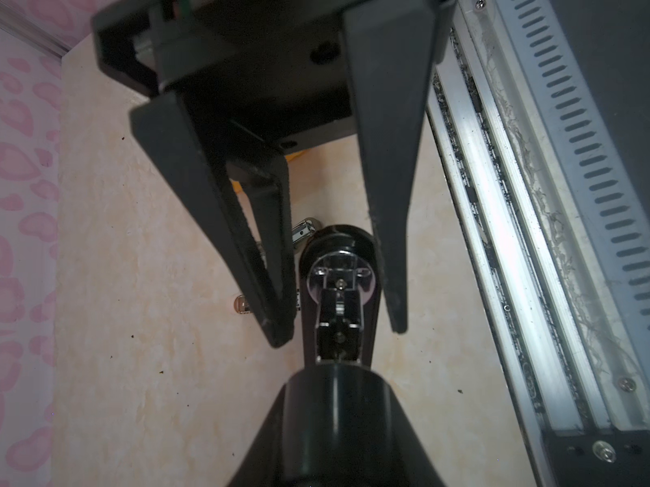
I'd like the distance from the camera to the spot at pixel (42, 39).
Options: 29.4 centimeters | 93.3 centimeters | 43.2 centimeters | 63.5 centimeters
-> 63.5 centimeters
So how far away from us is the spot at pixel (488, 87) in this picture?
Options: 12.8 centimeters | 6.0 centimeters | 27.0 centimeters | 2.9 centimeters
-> 27.0 centimeters
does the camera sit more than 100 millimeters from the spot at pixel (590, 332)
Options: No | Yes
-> Yes
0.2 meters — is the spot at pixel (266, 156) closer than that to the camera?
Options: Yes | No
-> Yes
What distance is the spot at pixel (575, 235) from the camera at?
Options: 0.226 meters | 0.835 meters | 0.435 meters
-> 0.226 meters
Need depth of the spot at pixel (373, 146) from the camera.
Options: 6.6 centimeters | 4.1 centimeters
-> 6.6 centimeters
